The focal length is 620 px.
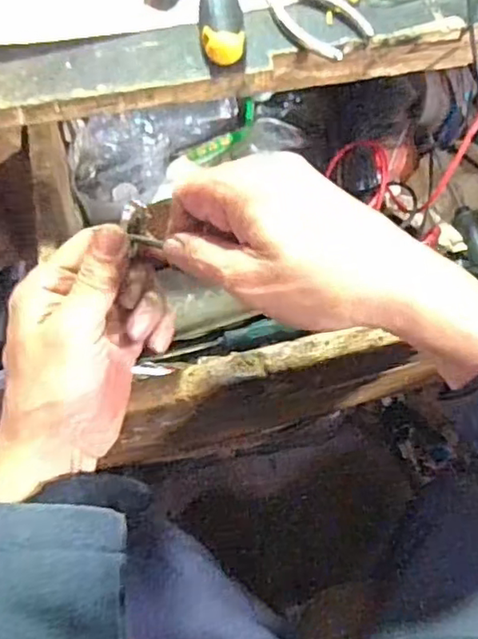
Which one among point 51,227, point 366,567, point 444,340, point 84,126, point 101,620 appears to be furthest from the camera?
point 366,567

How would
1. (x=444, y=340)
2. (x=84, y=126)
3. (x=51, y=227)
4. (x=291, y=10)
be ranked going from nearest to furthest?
1. (x=444, y=340)
2. (x=291, y=10)
3. (x=51, y=227)
4. (x=84, y=126)

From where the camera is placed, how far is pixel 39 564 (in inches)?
12.57

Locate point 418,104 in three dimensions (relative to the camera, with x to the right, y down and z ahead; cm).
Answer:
(16.5, -19.7, 54.2)

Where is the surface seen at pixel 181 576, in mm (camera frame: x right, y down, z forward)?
(-48, 223, 572)

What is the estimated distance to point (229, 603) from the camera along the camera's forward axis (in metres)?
0.57

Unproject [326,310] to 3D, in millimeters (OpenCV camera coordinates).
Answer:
(38, -4, 266)

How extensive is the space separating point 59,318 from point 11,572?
0.12m

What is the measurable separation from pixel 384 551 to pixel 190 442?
0.683 feet

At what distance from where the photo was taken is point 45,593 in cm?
31.5

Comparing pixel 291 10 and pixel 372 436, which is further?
pixel 372 436

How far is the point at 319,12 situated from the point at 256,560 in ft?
1.54

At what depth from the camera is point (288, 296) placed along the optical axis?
269mm

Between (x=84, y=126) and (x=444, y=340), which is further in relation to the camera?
(x=84, y=126)

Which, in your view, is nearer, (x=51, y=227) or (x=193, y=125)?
(x=51, y=227)

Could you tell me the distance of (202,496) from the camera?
1.998 feet

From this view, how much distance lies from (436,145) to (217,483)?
14.91 inches

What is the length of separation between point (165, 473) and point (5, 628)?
307mm

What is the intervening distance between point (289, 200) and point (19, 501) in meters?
0.20

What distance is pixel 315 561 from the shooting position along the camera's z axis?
23.31 inches

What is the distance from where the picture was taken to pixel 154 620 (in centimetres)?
54.7

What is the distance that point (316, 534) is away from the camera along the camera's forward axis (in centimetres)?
60.4

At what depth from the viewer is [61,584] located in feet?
1.05
